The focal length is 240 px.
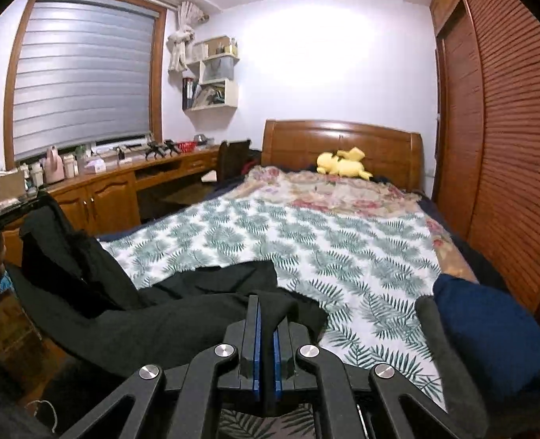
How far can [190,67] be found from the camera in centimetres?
202.9

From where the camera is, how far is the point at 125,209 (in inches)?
50.63

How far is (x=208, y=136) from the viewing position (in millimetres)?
2370

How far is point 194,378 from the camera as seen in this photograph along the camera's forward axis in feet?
0.20

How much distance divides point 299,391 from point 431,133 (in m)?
2.27

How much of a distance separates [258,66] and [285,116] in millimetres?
579

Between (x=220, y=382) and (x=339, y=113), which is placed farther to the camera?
(x=339, y=113)

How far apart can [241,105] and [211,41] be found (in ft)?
2.62

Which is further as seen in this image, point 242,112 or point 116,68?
point 242,112

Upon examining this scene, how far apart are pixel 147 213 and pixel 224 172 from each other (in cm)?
60.2

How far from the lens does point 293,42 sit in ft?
6.00

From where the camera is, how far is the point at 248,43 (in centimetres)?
193.7

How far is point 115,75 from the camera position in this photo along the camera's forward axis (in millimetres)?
1373

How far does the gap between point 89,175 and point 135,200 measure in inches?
13.47

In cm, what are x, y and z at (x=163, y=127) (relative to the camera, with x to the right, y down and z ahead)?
(-94.5, -84.7, 195.2)

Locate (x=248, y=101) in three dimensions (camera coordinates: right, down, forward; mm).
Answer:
(-196, -1120, 2140)

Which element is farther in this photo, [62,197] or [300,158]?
[300,158]

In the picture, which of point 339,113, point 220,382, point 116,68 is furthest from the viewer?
point 339,113

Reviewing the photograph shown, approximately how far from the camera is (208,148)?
2.22 metres

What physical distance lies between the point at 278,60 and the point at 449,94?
4.863 feet

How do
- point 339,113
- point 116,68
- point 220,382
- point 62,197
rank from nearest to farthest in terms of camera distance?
point 220,382, point 62,197, point 116,68, point 339,113

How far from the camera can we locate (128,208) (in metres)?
1.30

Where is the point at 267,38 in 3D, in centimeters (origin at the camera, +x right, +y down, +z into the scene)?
(-0.9, -173.5, 187.5)
